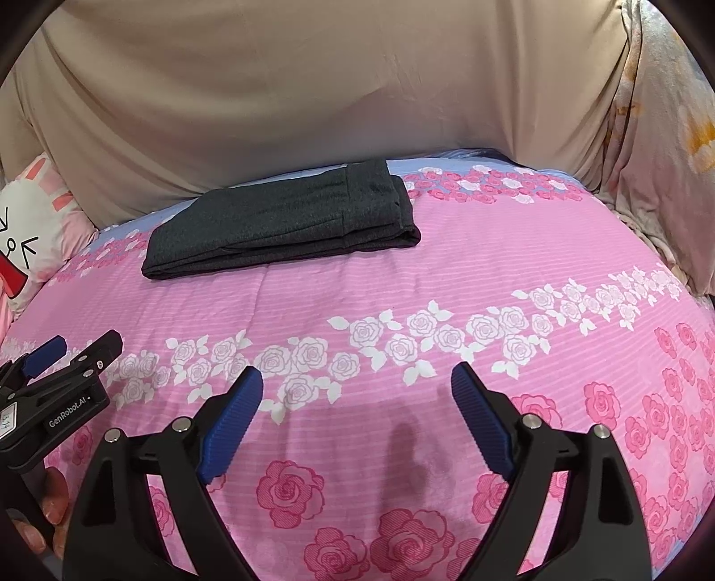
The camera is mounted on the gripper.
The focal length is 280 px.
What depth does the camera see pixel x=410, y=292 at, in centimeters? Its depth is about 20.5 cm.
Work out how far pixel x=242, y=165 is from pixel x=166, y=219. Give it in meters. It's about 0.178 m.
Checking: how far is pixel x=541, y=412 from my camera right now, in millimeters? It's about 119 mm away.
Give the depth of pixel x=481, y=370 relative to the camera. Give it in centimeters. Estimated at 14.8 cm.
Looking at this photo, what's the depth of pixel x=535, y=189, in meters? Its depth is about 0.347 m.
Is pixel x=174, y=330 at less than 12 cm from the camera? no
